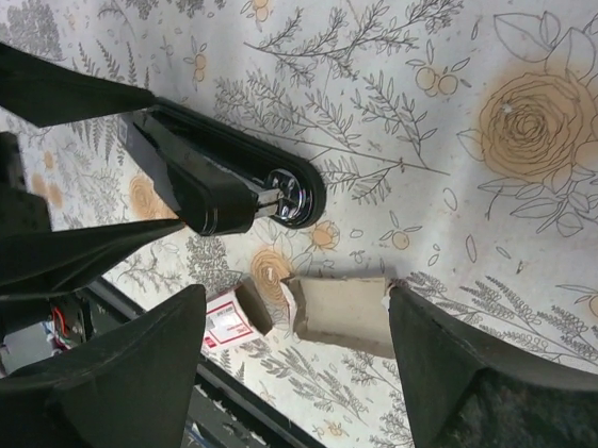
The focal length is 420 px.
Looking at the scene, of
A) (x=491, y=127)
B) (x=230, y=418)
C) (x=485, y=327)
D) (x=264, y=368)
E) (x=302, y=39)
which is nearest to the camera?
(x=491, y=127)

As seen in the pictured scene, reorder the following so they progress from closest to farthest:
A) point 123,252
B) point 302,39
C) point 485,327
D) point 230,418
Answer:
point 485,327 → point 302,39 → point 123,252 → point 230,418

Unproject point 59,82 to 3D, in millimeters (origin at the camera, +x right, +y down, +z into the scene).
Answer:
(-124, -73, 216)

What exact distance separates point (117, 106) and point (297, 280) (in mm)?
150

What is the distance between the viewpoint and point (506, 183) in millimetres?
175

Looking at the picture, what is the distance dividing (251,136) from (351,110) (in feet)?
0.226

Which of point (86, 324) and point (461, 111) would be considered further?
point (86, 324)

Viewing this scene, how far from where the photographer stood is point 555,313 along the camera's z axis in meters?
0.174

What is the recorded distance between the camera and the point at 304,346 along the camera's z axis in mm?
273

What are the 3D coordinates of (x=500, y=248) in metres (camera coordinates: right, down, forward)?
(0.088, 0.011, 0.182)

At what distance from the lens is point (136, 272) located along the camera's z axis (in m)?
0.388

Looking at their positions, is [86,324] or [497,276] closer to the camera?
[497,276]

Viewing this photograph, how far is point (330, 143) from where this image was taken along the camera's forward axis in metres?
0.223

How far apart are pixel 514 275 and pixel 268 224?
144mm

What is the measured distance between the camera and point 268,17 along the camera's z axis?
0.751 feet

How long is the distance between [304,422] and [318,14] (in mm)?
260

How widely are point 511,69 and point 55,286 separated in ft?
0.781

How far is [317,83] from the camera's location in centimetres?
22.0

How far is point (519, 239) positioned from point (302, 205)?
108 mm

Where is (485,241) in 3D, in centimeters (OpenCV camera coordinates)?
(8.3, 0.8, 18.5)

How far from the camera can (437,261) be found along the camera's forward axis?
0.662 feet

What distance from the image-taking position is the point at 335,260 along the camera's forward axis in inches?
9.47

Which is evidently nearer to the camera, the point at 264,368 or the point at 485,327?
the point at 485,327
